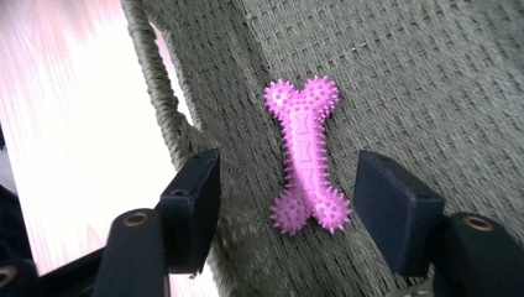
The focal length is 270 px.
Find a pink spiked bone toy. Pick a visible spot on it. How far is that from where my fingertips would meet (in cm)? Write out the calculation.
Where the fingertips would meet: pixel (282, 164), depth ≈ 11.2 cm
Pink spiked bone toy: pixel (300, 108), depth ≈ 20.0 cm
Ahead = object depth − fingertip depth = 20.0 − 11.2 = 8.8 cm
Right of the fingertips ≈ 2.0 cm
Down from the fingertips ≈ -3.6 cm
Total distance = √(ahead² + right² + down²) = √(8.8² + 2.0² + (-3.6)²) = 9.7 cm
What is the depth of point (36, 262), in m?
0.266
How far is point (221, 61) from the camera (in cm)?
25.0
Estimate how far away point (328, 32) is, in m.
0.235
